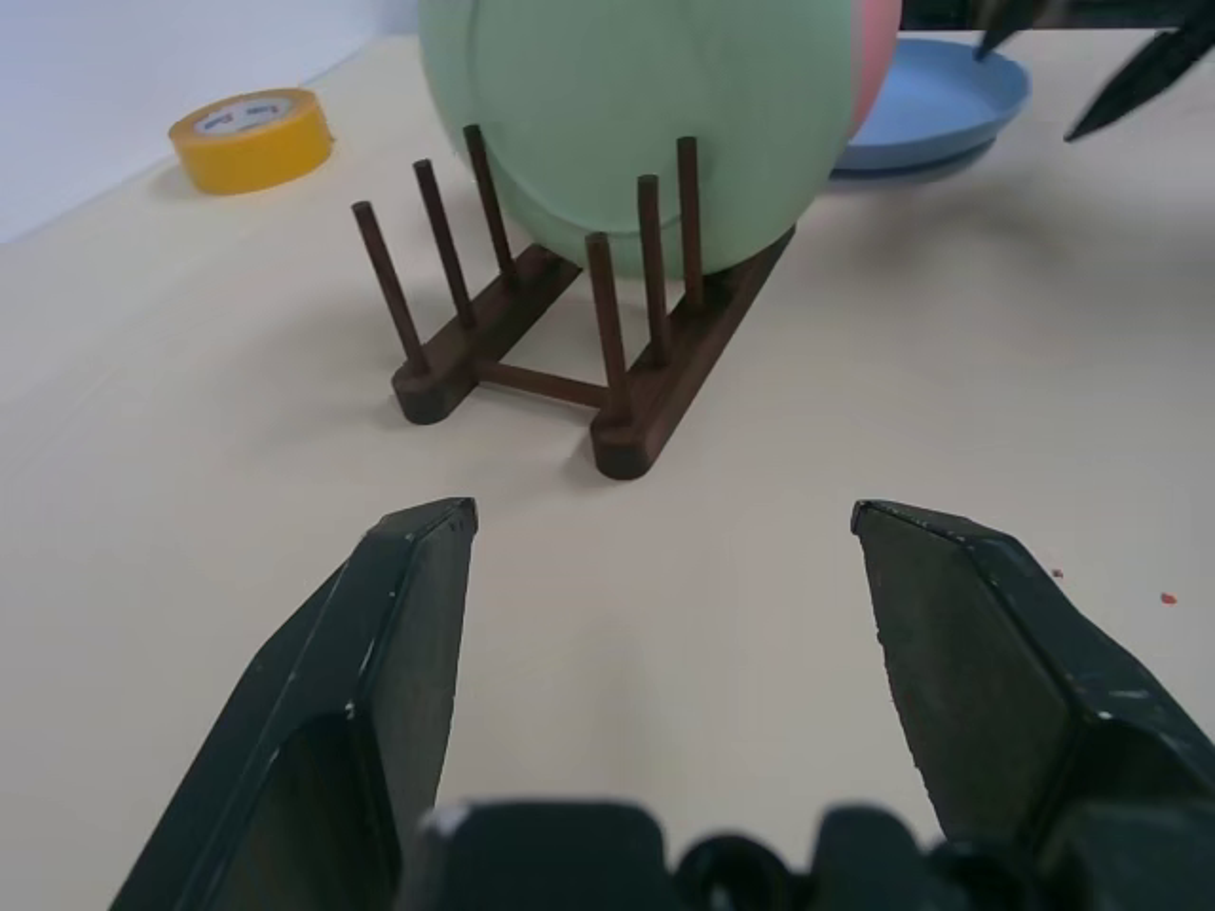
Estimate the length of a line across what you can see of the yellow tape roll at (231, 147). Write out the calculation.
True size ~ 9.8 cm
Opposite edges: (182, 164), (323, 117)
Size in the image = sqrt((323 - 182)**2 + (164 - 117)**2) = 149 px
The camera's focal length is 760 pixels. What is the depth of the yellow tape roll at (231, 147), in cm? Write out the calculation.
Depth = focal length * true size / size in the image = 760 * 9.8 / 149 = 50.0 cm
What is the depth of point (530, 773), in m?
0.186
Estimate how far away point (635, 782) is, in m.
0.181
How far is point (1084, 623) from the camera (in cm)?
6.8
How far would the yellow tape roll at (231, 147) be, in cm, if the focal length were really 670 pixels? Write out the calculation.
Depth = focal length * true size / size in the image = 670 * 9.8 / 149 = 44.1 cm
